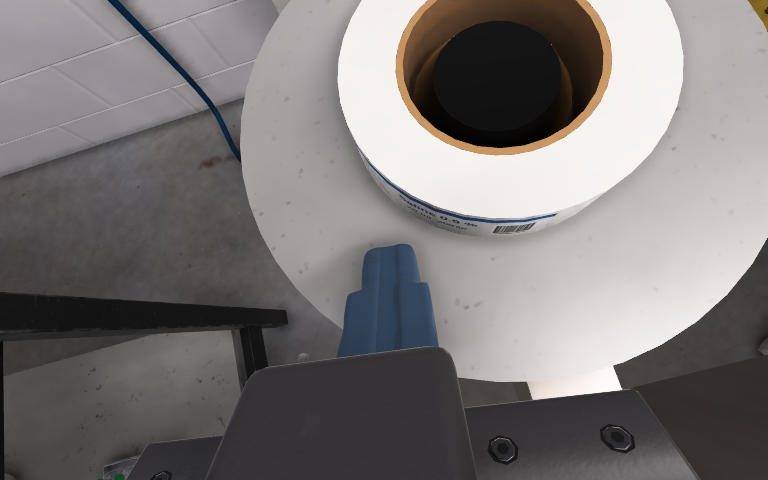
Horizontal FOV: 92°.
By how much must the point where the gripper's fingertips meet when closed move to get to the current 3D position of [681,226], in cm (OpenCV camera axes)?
(11.9, -2.0, -0.3)

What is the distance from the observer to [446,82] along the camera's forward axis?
158 millimetres

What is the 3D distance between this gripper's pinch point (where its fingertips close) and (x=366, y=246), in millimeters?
21

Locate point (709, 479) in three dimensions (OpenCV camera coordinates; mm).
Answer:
(301, 221, 345)

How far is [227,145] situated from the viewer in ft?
4.18

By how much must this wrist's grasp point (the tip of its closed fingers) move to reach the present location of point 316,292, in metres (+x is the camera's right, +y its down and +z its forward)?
(-0.035, 0.010, 0.012)

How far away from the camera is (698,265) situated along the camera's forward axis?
151 millimetres

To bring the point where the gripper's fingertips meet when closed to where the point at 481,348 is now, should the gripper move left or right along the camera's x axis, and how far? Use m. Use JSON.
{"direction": "right", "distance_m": 0.036}

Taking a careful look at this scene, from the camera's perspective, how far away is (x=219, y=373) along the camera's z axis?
34.02 inches

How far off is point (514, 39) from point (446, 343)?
0.13 m

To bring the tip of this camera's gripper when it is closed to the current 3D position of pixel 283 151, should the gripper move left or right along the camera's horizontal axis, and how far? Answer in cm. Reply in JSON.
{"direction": "left", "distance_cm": 5.5}

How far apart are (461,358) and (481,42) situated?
13.4 cm

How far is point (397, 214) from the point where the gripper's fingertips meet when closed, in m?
0.03

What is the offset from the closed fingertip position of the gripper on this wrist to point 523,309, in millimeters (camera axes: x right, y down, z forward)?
(54, 15, -1)

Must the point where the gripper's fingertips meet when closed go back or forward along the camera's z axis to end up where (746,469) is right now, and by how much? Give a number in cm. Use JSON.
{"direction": "forward", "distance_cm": 18.8}

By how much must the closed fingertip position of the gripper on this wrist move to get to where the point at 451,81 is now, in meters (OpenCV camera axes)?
(0.024, -0.081, 0.001)

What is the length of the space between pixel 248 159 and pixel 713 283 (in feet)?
0.69

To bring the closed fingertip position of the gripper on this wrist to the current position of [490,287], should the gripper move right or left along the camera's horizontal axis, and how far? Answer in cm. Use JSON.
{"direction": "right", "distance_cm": 4.1}

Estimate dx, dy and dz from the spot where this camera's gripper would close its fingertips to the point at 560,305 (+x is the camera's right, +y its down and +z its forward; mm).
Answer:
(69, 13, -3)

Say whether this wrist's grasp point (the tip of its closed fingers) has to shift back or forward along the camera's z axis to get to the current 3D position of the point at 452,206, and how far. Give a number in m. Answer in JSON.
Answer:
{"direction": "back", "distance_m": 0.021}
